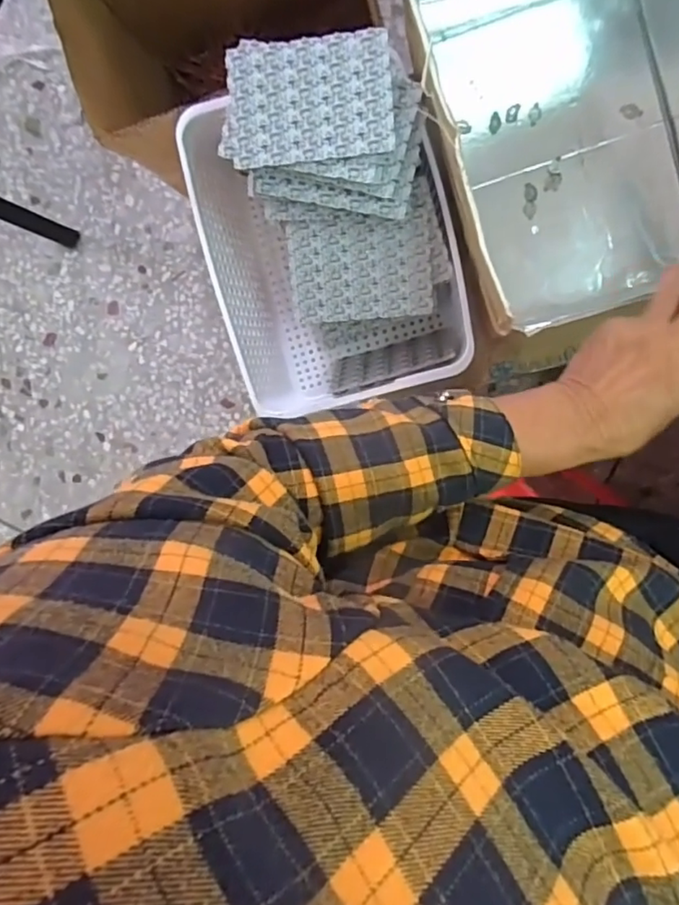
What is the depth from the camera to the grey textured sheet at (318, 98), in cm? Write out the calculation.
Edge pixels: (229, 98), (393, 98)
Physical span across the view ≈ 15.0 cm
Span in the image = 393 − 229 = 164 px
Focal length ≈ 570 px
Depth = focal length × physical span ÷ span in the image = 570 × 15.0 ÷ 164 = 52.1 cm
